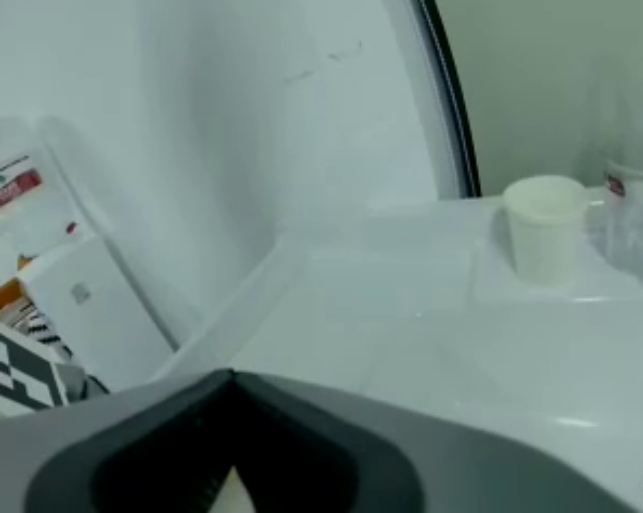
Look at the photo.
Which sits in front relative to the camera, the spot at (312, 40) or the spot at (286, 117)? Tell me briefly.

The spot at (312, 40) is nearer the lens.

How far is the spot at (351, 14) from where the picture was taken? Measure in cm. Tell me briefly.

29.6 cm from the camera.

What depth would a depth sensor at the camera report for the spot at (61, 146)? Measure in cm. Tell me briefly.

The camera is 73.9 cm from the spot at (61, 146).

If I'm looking through this camera, how far away is the spot at (83, 85)? Measure in cm. Tell me briefly.

That's 53.9 cm.

Figure out whether the spot at (72, 265) or the spot at (115, 351) is nearer the camera. Tell me briefly.

the spot at (72, 265)

Determine the distance from the spot at (312, 40) to the spot at (115, 351). Measure in cm. Tell me briefly.

approx 106.6 cm

